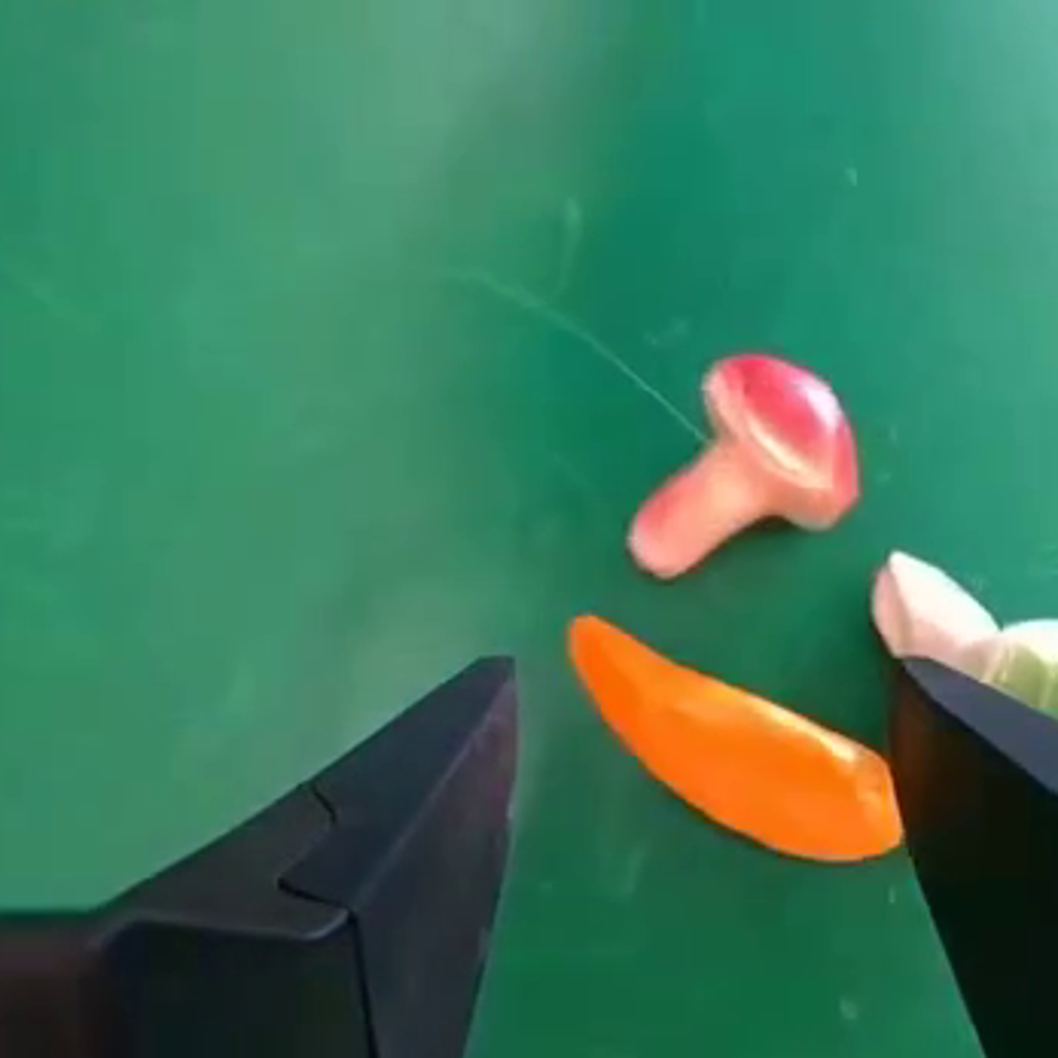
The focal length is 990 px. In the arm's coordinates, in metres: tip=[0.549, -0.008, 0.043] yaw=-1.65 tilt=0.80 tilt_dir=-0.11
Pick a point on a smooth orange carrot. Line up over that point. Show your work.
Smooth orange carrot: at (733, 745)
Spot straight below the gripper: (698, 778)
Gap right in the picture ≈ 0.006 m
Gap up in the picture ≈ 0.004 m
Picture right, in the arm's axes = (cos(yaw), sin(yaw)) = (cos(-1.65), sin(-1.65)) = (-0.079, -0.997)
Picture up, in the arm's axes = (-sin(yaw), cos(yaw)) = (0.997, -0.079)
Move = gap right * picture right + gap up * picture up = 0.006 * (-0.079, -0.997) + 0.004 * (0.997, -0.079) = (0.004, -0.006) m
New position = tip + move = (0.549, -0.008) + (0.004, -0.006) = (0.553, -0.014) m
Distance to move = sqrt(0.004^2 + (-0.006)^2) = 0.007 m
Lined up to begin with (within 0.02 m)? 0.007 < 0.02, so yes
